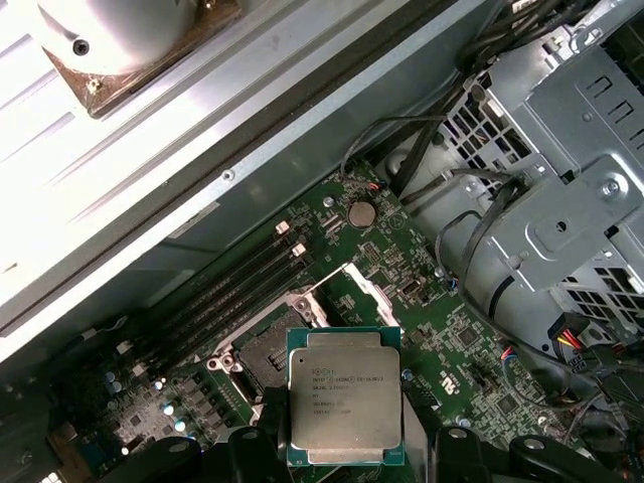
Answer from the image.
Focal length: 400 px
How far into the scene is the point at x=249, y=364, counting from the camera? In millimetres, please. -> 302mm, roughly.
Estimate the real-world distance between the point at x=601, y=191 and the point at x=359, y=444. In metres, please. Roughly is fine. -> Around 0.20m.
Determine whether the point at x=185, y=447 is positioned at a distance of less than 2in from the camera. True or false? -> false
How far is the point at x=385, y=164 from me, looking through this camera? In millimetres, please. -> Its depth is about 325mm.
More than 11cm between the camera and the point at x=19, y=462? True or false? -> true
